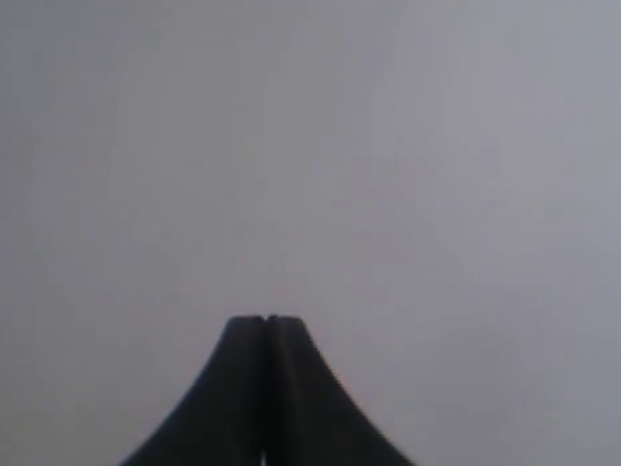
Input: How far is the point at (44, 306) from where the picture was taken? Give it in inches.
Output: 20.3in
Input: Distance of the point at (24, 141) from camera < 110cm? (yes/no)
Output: Yes
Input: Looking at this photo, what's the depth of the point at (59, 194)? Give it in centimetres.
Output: 48.4cm
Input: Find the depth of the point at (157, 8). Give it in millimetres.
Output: 448mm
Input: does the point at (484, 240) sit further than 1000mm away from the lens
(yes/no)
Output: No
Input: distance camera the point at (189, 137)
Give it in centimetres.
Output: 48.1cm
